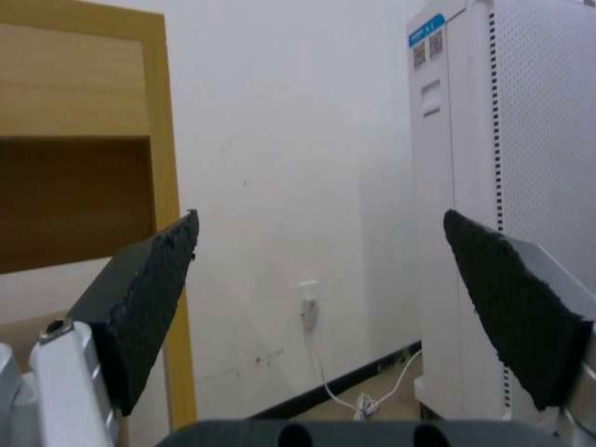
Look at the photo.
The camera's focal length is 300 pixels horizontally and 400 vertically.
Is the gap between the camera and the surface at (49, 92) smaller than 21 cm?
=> No
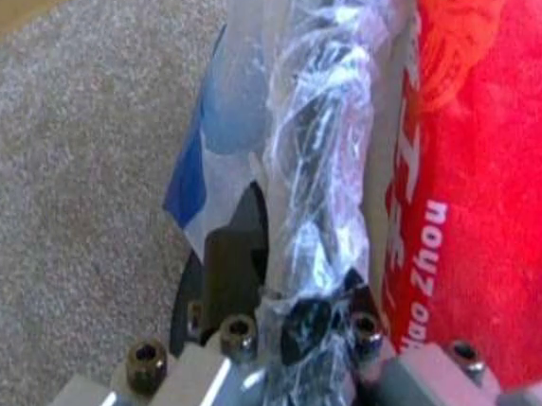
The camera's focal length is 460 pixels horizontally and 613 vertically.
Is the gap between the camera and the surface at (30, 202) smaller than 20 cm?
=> No
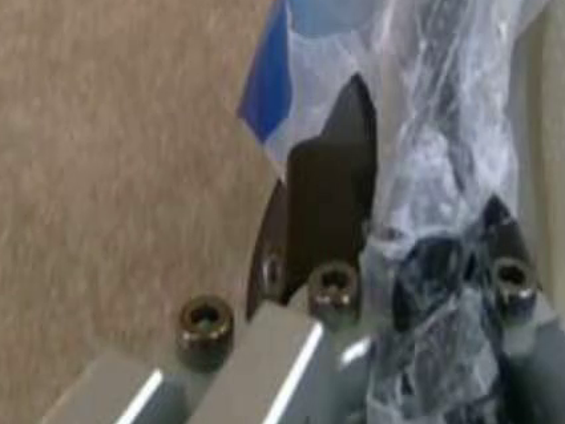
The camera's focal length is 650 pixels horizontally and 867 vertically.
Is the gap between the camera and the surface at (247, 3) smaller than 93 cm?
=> Yes
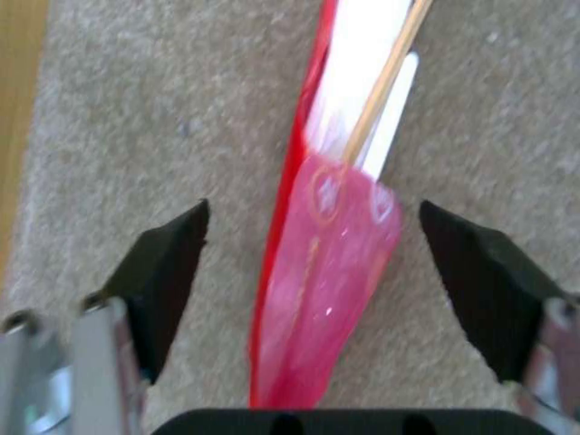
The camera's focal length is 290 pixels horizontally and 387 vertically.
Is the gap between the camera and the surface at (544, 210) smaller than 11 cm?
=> No
